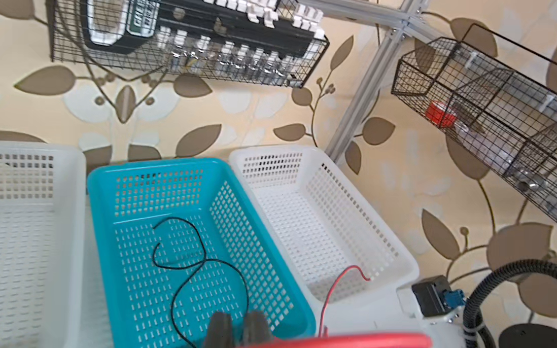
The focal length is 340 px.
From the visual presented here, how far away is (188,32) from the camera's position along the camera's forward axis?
0.391 metres

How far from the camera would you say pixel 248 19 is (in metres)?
0.405

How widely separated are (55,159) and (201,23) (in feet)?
1.163

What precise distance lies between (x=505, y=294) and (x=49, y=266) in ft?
2.675

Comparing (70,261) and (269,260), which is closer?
(70,261)

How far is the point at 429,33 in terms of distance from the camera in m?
0.749

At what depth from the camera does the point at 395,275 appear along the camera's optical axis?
68.2 cm

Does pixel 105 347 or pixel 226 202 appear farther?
pixel 226 202

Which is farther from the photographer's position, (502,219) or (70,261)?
(502,219)

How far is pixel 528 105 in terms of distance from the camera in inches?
24.62

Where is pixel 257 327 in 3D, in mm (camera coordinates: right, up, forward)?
(-6, -36, 91)

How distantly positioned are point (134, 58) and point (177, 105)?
25.6cm

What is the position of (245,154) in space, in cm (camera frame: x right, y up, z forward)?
(-7.5, 4.2, 72.8)

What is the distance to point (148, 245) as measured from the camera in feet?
1.953

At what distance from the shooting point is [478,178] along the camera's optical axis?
2.439 feet

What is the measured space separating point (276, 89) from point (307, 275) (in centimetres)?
37.0

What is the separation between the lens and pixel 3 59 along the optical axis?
0.431m

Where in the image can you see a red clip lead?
(333, 343)
